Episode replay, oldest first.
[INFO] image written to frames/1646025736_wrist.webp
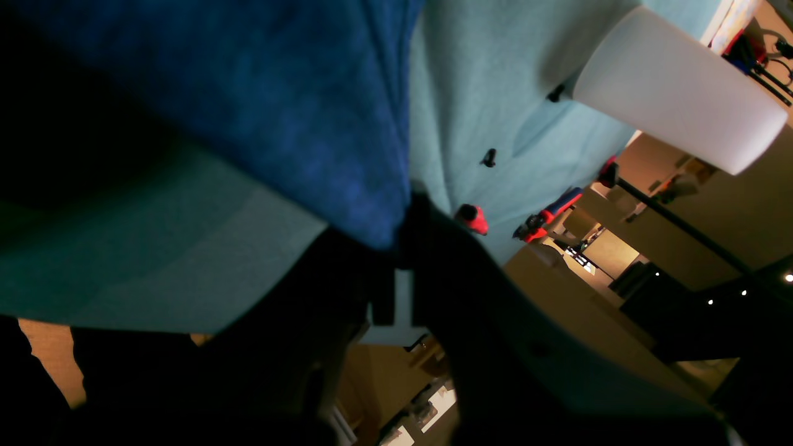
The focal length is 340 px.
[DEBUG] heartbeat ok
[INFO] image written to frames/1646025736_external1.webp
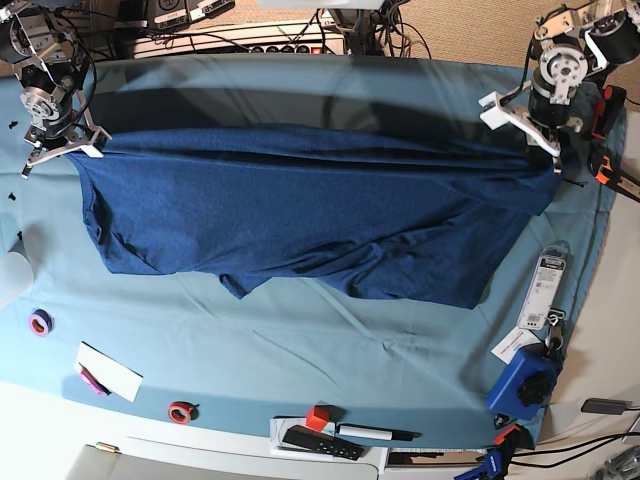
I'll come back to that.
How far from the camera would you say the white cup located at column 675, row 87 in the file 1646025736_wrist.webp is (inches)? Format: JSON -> {"value_in": 9.8}
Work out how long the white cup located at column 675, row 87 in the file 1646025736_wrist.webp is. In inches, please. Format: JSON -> {"value_in": 5.4}
